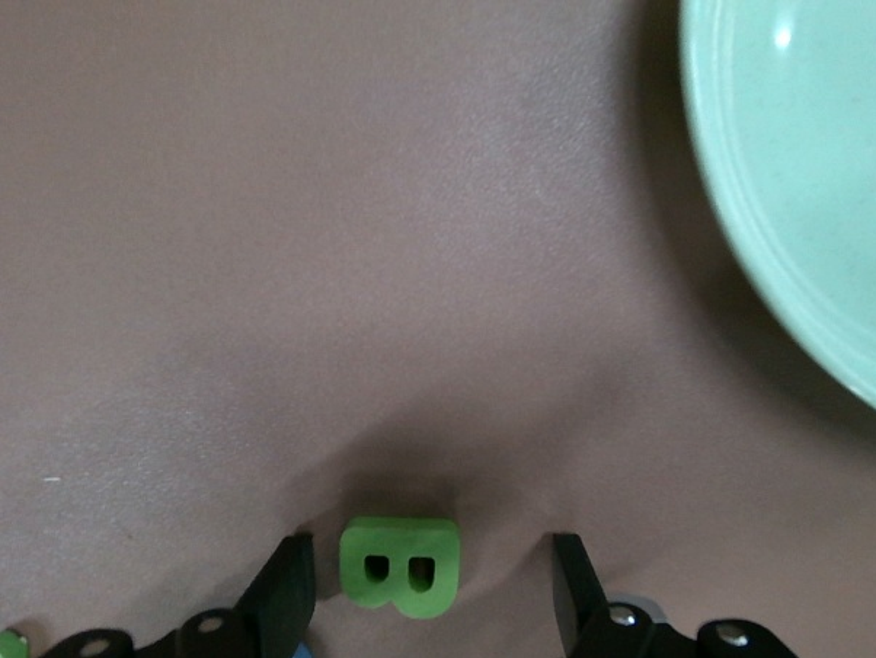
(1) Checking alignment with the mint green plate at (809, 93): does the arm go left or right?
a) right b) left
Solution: a) right
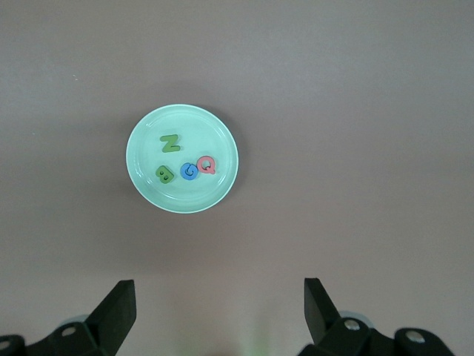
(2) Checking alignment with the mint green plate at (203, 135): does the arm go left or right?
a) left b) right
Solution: a) left
